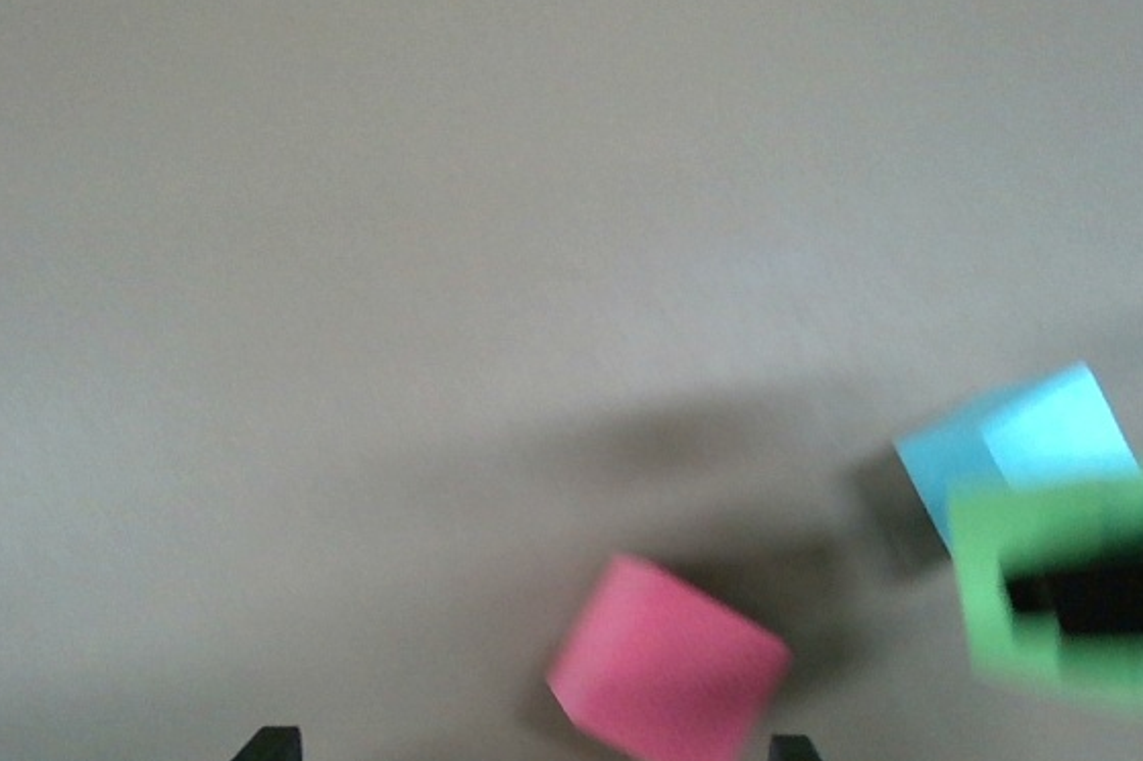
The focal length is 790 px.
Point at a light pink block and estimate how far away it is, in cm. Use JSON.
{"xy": [664, 674], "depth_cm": 27.7}
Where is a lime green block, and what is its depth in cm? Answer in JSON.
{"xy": [1009, 531], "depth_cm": 23.6}
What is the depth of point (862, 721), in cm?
35.2
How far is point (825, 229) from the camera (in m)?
0.361
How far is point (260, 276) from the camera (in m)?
0.311
